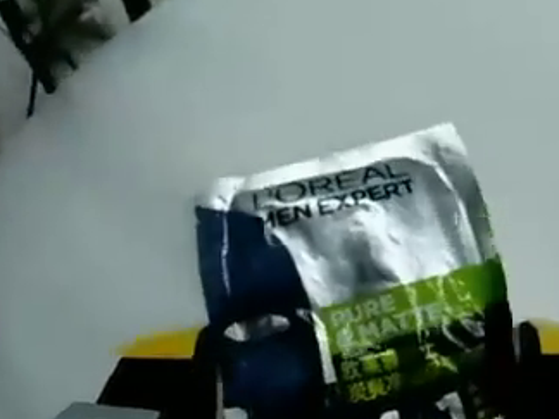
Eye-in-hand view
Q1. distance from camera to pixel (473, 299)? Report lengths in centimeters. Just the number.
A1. 11.5

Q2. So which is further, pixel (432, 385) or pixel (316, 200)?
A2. pixel (316, 200)

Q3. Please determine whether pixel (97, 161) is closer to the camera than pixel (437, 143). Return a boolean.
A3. False

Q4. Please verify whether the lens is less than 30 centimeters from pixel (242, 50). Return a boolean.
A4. True

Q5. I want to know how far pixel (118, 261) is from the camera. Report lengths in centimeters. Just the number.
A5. 15.7

